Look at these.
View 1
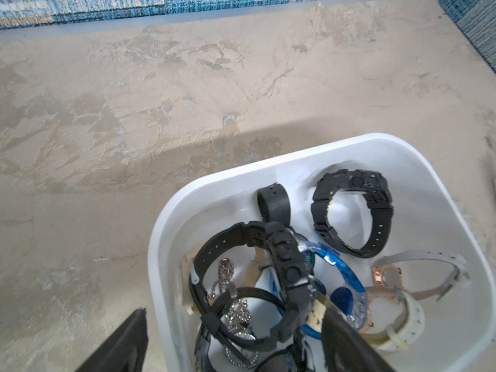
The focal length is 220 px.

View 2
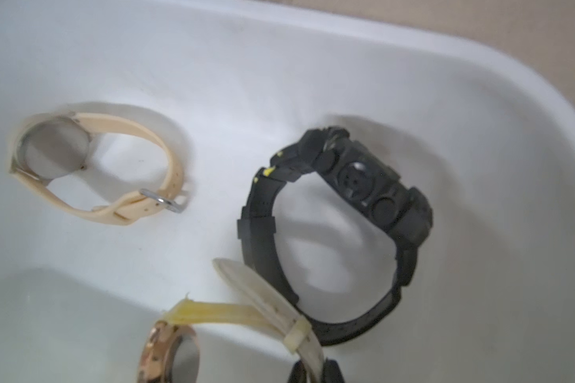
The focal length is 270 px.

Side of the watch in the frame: left.
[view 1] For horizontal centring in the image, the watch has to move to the left.
